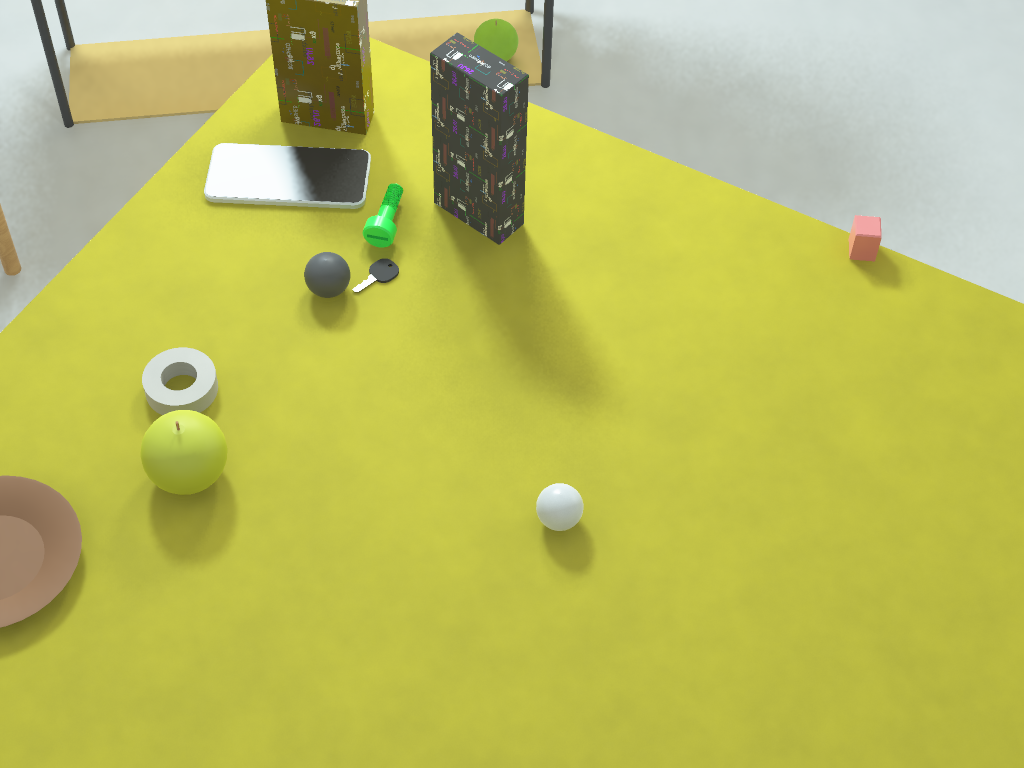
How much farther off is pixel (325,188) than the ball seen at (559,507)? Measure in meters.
0.25m
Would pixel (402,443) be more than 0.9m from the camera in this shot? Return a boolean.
true
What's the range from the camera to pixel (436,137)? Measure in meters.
1.57m
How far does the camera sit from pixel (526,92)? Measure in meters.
1.49m
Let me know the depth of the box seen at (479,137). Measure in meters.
1.52m
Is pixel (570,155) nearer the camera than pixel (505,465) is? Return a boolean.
false
